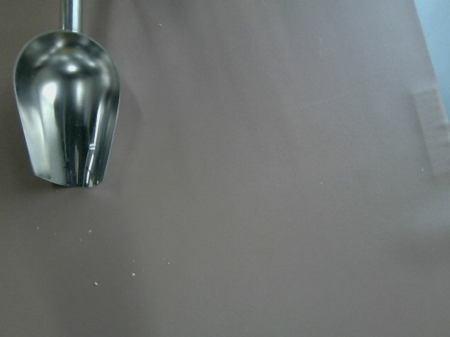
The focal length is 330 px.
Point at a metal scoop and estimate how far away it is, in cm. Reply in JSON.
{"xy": [66, 77], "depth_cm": 30.4}
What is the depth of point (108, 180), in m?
0.340
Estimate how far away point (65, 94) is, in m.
0.307
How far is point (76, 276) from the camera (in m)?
0.339
